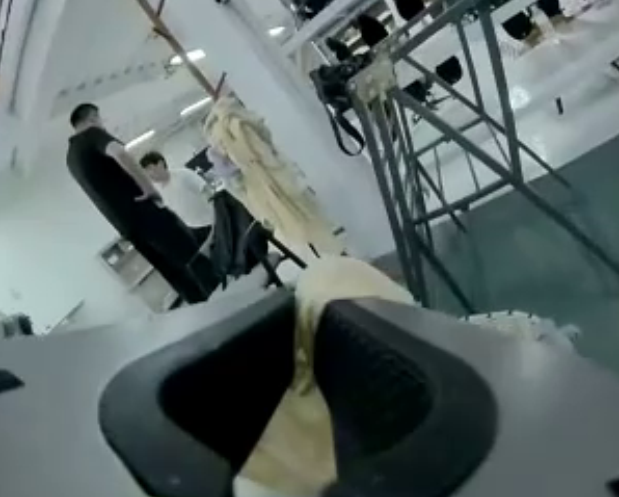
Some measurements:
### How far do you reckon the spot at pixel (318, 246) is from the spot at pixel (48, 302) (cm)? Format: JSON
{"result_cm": 366.7}

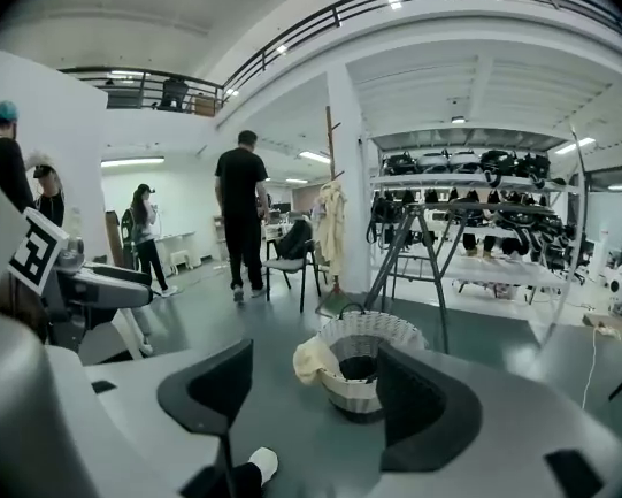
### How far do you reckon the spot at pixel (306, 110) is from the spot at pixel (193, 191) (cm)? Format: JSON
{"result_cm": 294.8}

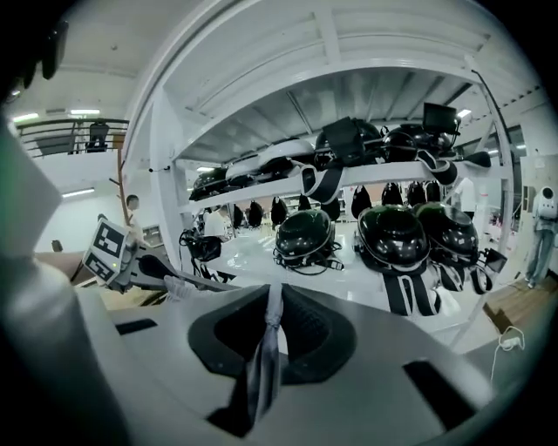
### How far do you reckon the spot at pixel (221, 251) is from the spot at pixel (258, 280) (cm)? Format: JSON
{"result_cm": 53.6}

